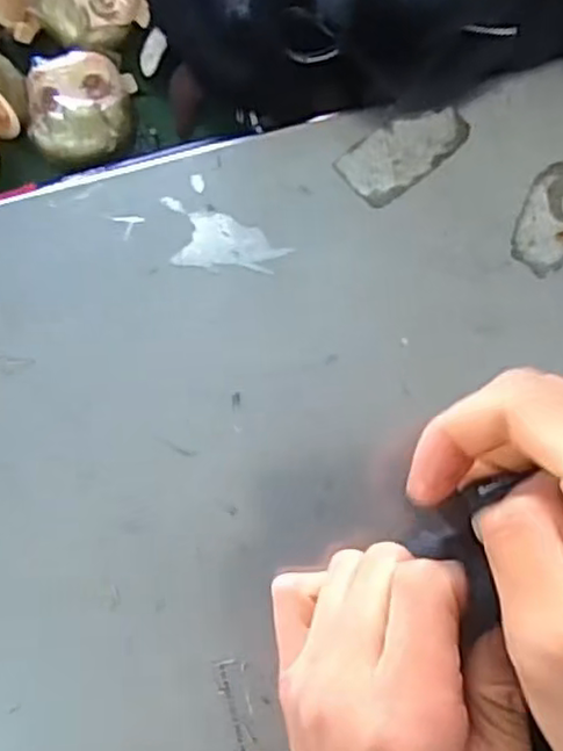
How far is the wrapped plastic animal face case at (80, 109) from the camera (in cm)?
32.3
